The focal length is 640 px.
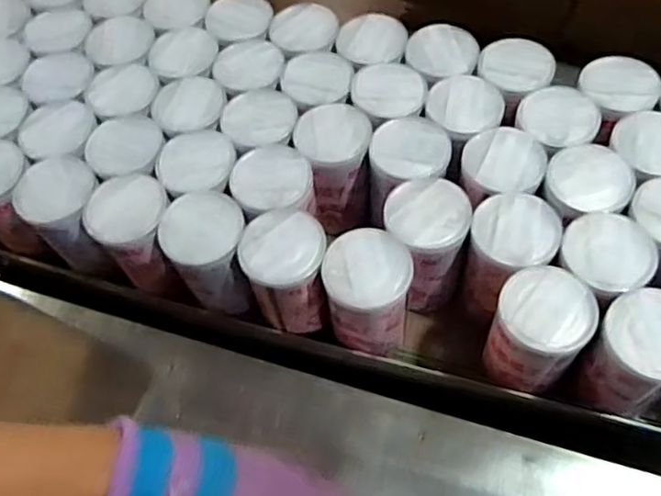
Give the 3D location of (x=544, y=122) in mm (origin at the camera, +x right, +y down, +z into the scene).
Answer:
(174, -102, 514)

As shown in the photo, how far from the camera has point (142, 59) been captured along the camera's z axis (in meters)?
0.58

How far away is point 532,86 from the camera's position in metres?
0.54

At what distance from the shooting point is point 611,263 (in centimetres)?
44.2

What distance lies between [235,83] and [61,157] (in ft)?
0.52

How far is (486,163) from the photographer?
1.621 feet

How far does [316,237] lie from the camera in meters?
0.47

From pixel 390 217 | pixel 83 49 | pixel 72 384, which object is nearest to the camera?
pixel 390 217

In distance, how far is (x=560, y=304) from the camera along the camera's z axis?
42.7 centimetres

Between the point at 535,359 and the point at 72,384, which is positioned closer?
the point at 535,359

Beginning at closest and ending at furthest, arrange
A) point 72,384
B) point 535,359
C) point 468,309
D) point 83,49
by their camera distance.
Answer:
point 535,359
point 468,309
point 83,49
point 72,384

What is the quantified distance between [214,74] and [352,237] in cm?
21.4

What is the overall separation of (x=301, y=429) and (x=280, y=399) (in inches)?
1.32

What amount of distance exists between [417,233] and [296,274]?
0.09 meters

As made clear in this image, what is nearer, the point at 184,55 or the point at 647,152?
the point at 647,152

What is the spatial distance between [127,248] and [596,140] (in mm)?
379

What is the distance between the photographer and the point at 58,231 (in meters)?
0.51

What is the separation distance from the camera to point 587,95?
20.77 inches

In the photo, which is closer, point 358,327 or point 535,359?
point 535,359

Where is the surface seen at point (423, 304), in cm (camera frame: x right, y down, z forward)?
(7.8, 4.7, 53.1)

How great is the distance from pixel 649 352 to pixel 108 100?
1.520 ft

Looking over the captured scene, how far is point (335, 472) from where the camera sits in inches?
20.36

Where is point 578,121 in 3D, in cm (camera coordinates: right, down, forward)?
(20.1, -10.2, 51.1)
